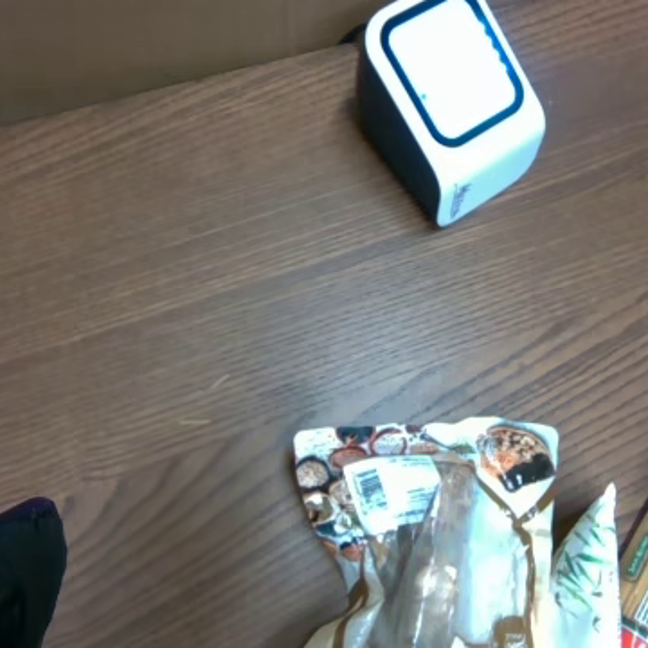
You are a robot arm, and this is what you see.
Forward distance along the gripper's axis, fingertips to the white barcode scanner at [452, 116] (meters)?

0.300 meters

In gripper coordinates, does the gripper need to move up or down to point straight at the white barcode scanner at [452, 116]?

up

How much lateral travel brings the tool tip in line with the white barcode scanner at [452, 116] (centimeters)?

right by 5.3 centimeters

